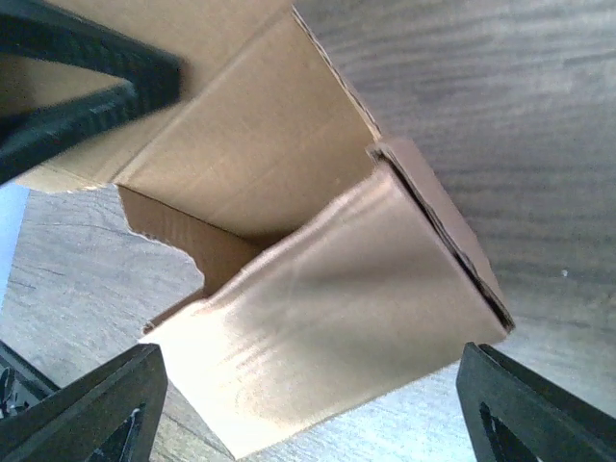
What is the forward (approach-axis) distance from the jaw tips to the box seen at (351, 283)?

~0.6 inches.

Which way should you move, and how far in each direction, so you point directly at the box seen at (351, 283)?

Right: 0.4 inches, then up: 0.6 inches.

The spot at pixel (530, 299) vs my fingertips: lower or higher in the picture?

Higher.

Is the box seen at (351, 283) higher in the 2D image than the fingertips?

Yes.

